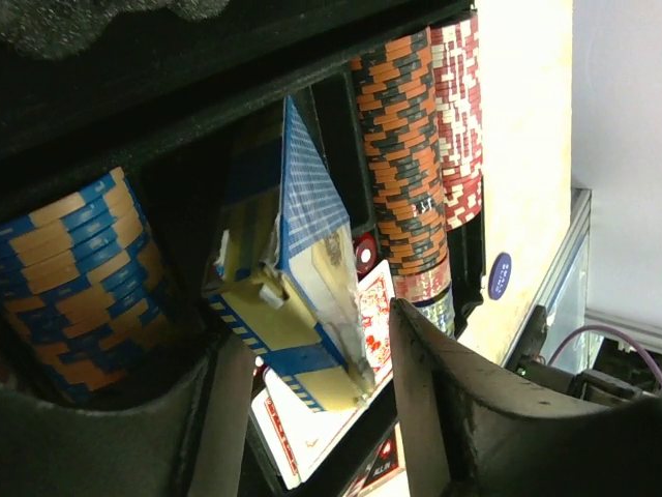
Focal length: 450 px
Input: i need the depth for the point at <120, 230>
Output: 4.0 in
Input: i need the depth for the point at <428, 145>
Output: 7.7 in
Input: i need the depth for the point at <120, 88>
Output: 3.9 in
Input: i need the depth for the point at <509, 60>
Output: 14.0 in
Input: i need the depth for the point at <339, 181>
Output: 8.2 in
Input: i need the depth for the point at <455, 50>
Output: 8.0 in
